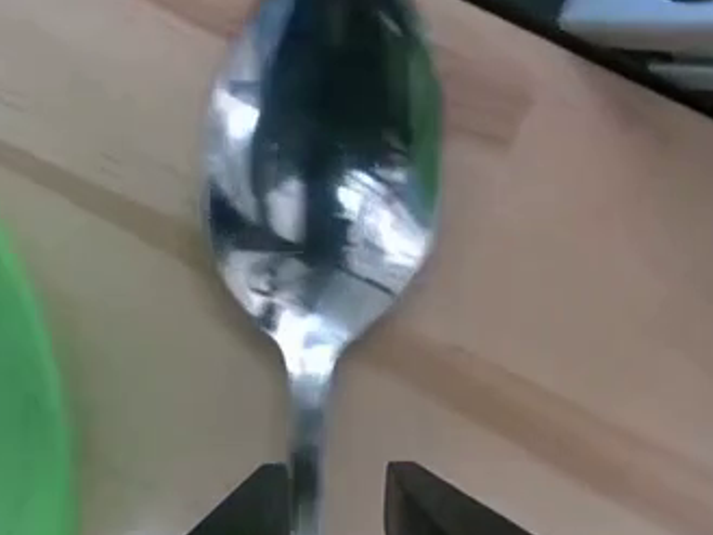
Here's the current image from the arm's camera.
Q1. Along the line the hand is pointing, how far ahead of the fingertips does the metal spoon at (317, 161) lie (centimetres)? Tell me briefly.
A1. The approach-axis offset between the TCP and the metal spoon at (317, 161) is 2.1 cm.

